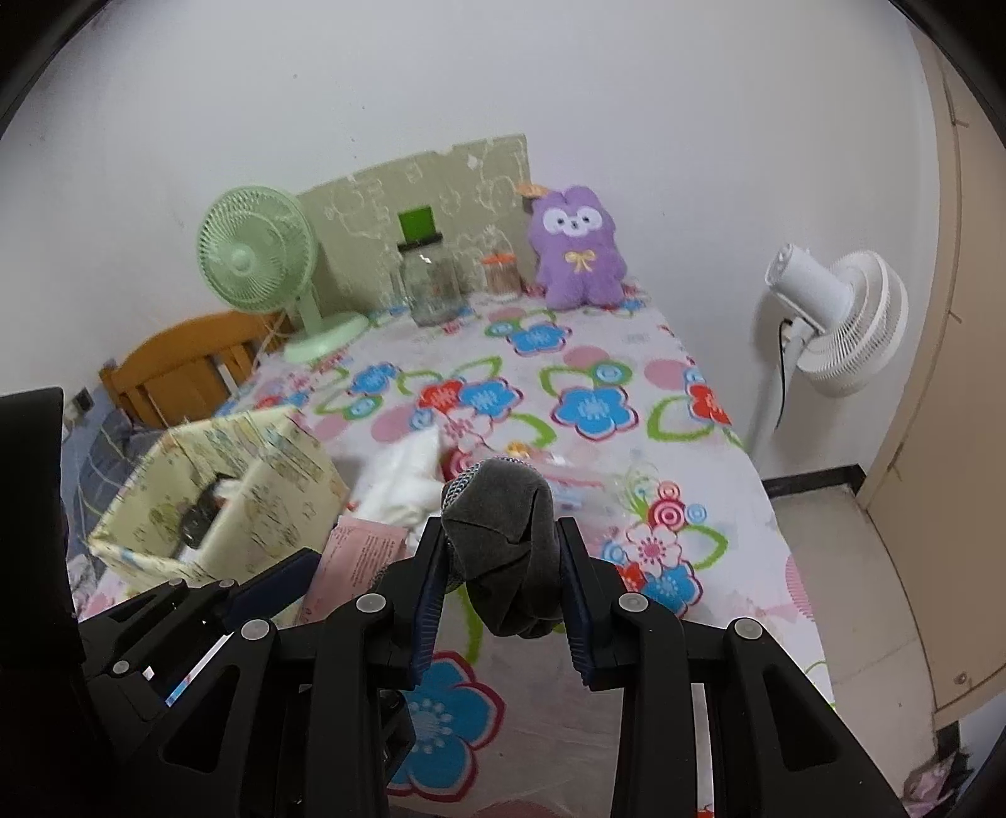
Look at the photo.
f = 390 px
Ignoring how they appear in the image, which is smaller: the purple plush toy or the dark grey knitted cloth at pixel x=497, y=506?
the dark grey knitted cloth
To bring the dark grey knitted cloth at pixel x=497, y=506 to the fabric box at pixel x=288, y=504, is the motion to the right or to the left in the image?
left
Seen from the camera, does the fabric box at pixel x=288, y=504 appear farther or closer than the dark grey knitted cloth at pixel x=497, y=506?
farther
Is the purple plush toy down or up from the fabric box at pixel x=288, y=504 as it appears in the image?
up
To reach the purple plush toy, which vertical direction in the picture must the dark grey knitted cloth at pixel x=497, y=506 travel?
up
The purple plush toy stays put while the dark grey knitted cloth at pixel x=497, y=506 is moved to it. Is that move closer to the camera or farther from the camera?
farther
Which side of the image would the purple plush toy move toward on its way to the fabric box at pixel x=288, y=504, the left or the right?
left
